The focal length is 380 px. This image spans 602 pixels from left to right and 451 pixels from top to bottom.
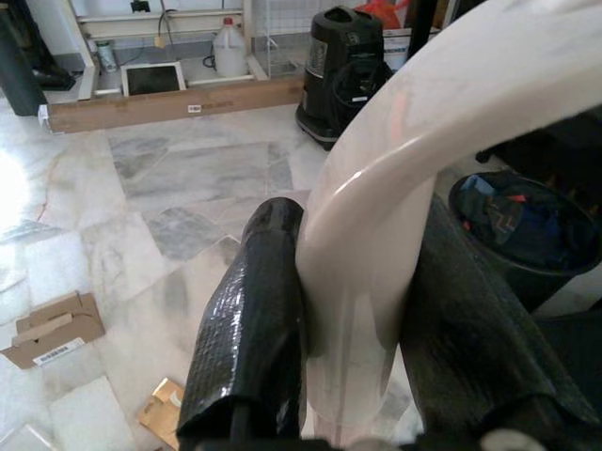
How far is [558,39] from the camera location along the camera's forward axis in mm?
70

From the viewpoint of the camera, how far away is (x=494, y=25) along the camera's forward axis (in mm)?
81

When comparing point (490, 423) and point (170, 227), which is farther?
point (170, 227)

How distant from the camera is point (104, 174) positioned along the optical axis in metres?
1.260

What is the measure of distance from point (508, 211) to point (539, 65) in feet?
2.660

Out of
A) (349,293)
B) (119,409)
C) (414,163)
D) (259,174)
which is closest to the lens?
(349,293)

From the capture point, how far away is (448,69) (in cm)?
8.7

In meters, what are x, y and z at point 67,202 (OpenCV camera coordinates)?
(-0.720, -0.054, 1.155)

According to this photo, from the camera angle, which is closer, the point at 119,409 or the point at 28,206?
the point at 119,409

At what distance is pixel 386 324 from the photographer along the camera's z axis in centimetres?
7.2

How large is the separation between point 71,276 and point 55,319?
0.228 metres

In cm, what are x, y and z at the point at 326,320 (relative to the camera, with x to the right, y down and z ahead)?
(0.5, 1.9, 7.1)

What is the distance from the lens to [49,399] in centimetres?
74.1

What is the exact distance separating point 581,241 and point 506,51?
0.871 metres

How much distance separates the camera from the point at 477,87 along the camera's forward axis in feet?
0.258

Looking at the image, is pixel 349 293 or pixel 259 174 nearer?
pixel 349 293

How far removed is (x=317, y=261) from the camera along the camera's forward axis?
0.064m

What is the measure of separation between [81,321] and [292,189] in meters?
0.696

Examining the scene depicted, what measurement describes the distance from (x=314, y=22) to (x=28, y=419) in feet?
4.291

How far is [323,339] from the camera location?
7.6 centimetres

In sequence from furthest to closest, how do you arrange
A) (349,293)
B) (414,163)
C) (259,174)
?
(259,174) → (414,163) → (349,293)

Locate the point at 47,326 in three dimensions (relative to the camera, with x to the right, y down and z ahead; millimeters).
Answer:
(-504, 212, 746)

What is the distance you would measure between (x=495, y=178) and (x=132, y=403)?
0.906 m
